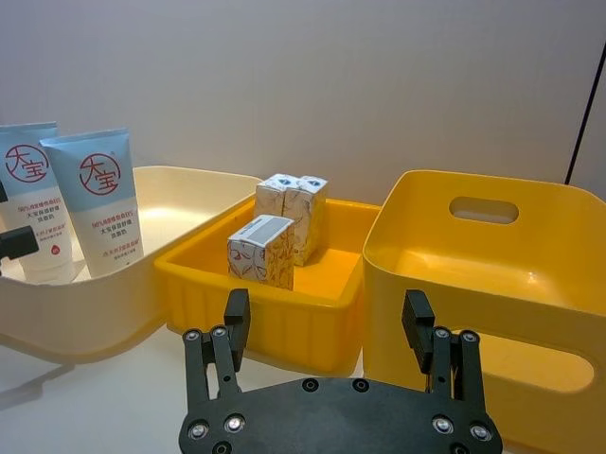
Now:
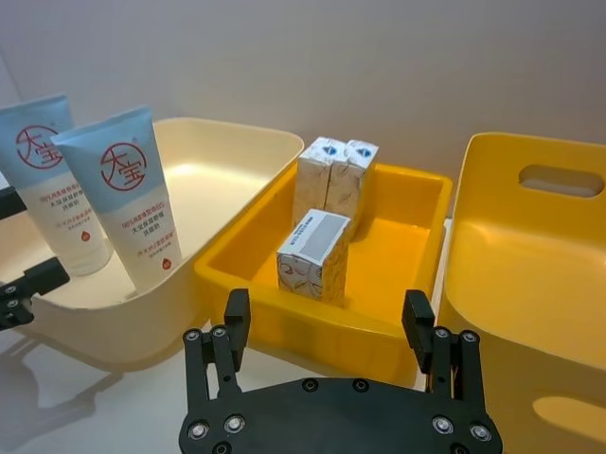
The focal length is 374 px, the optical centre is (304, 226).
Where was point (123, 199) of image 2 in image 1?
[96, 201]
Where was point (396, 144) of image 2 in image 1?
[345, 183]
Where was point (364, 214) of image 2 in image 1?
[318, 244]
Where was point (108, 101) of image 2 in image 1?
hidden
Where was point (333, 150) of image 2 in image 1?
[288, 182]
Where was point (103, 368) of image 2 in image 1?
[54, 360]
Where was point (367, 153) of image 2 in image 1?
[317, 184]
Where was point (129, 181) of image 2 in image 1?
[103, 187]
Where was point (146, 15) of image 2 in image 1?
[134, 79]
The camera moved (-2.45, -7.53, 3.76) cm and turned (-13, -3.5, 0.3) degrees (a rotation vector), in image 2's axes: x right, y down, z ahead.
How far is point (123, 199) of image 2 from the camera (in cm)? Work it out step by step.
In image 1: (96, 201)
Lens distortion: small
Without the rotation = (96, 201) rotated by (13, 3.5, -0.3) degrees = (117, 116)
Disparity in y = 116 − 199 = -83 px
Pixels from centre = 116 − 226 = -110 px
Depth = (focal length × move down − pixels from centre × move ahead) ÷ disparity = (374 × (-7.53) − (-110) × 3.76) ÷ (-83) = (-2816.22 − (-413.6)) ÷ (-83) = -2402.62 ÷ (-83) = 28.9 cm
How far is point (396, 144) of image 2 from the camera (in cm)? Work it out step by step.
In image 1: (345, 183)
Lens distortion: small
Without the rotation = (345, 183) rotated by (13, 3.5, -0.3) degrees = (371, 92)
Disparity in y = 92 − 144 = -52 px
Pixels from centre = 92 − 226 = -134 px
Depth = (focal length × move down − pixels from centre × move ahead) ÷ disparity = (374 × (-7.53) − (-134) × 3.76) ÷ (-52) = (-2816.22 − (-503.84)) ÷ (-52) = -2312.38 ÷ (-52) = 44.5 cm
